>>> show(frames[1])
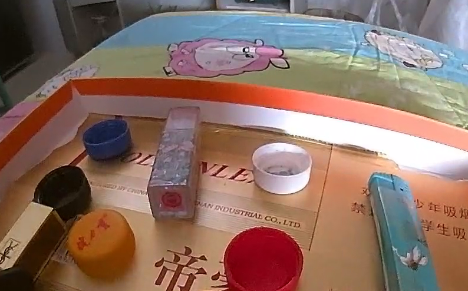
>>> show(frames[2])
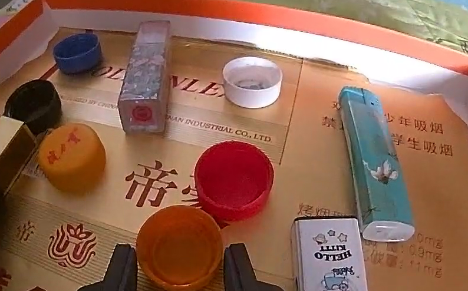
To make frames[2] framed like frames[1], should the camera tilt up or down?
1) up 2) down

1

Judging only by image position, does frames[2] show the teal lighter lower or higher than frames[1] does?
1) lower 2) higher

2

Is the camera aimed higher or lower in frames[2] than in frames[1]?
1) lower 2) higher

1

